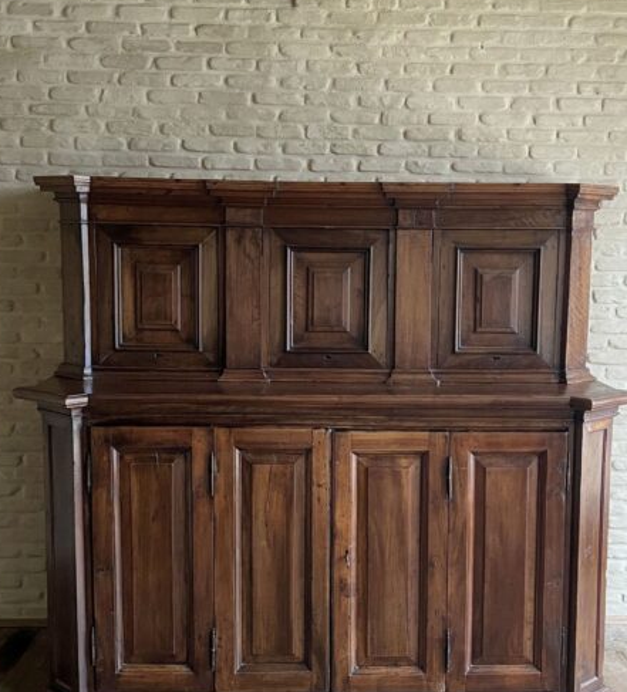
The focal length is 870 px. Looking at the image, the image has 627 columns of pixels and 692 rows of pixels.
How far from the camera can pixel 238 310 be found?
9.90 ft

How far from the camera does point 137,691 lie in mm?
3019

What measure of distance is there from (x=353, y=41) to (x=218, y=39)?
544 millimetres

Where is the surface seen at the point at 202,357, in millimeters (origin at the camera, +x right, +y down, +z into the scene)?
(-388, 39, 3060)

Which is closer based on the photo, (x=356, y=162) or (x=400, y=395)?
(x=400, y=395)

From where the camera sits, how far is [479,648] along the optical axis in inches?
119

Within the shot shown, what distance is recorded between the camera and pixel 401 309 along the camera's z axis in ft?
9.91

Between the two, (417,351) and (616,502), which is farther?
(616,502)

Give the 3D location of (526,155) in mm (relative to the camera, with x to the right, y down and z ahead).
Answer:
(879, -785, 3531)

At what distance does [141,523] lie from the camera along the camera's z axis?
2976 mm

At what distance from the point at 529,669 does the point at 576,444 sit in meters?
0.80

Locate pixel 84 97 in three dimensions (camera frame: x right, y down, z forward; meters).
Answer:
(-0.92, -1.01, 3.51)

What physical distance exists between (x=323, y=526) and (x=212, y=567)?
401mm

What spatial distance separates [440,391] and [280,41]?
1.57m

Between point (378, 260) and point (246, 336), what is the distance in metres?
0.53

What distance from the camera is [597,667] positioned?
3.10 meters

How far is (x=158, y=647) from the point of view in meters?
3.02

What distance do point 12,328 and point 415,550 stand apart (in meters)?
1.88

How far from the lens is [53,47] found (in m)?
3.49

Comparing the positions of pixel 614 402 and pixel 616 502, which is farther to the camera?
pixel 616 502

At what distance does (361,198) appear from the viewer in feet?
9.62
